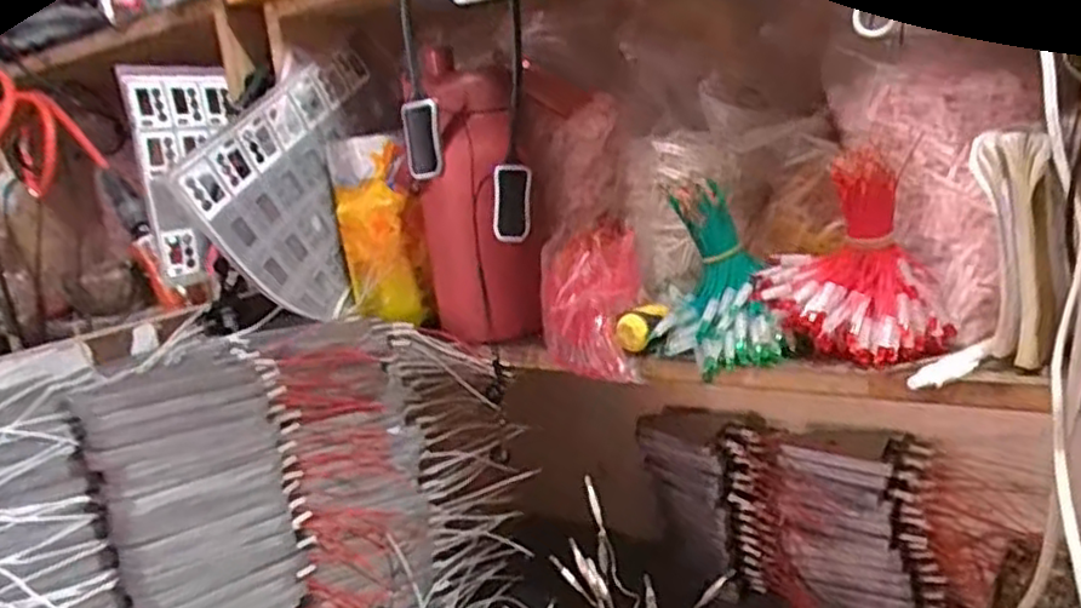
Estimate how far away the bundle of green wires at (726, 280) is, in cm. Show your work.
Edge pixels: (672, 190), (729, 370)
True size ≈ 12.4 cm
Apparent size = √((729 − 672)² + (370 − 190)²) = 189 px
Focal length ≈ 830 px
Distance from the camera = focal length × true size ÷ apparent size = 830 × 12.4 ÷ 189 = 54.5 cm
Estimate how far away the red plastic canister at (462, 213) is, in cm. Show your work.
Edge pixels: (449, 48), (488, 343)
True size ≈ 23.0 cm
Apparent size = √((488 − 449)² + (343 − 48)²) = 298 px
Distance from the camera = focal length × true size ÷ apparent size = 830 × 23.0 ÷ 298 = 64.1 cm
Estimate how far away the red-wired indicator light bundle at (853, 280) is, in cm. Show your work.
Edge pixels: (842, 151), (924, 358)
True size ≈ 13.6 cm
Apparent size = √((924 − 842)² + (358 − 151)²) = 223 px
Distance from the camera = focal length × true size ÷ apparent size = 830 × 13.6 ÷ 223 = 50.6 cm
